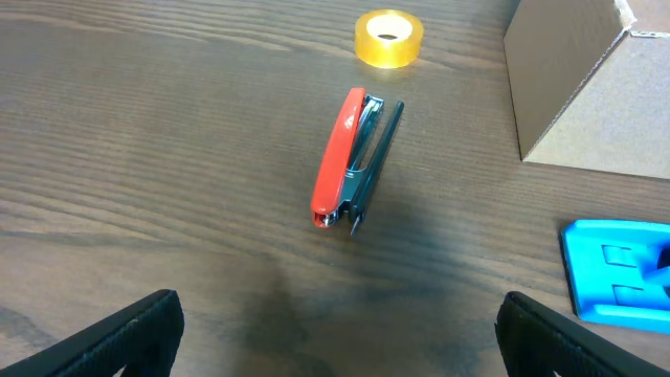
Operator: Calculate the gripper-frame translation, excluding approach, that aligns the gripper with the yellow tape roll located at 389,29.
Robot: The planar move that aligns the end effector with the yellow tape roll located at 389,29 is 0.043m to the right and 0.067m up.
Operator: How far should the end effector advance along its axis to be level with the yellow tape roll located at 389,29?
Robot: The yellow tape roll located at 389,29 lies ahead of the gripper tips, along the gripper axis, by 0.241m.
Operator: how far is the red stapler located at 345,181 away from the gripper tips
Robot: The separation between the fingertips and the red stapler located at 345,181 measures 0.109m.
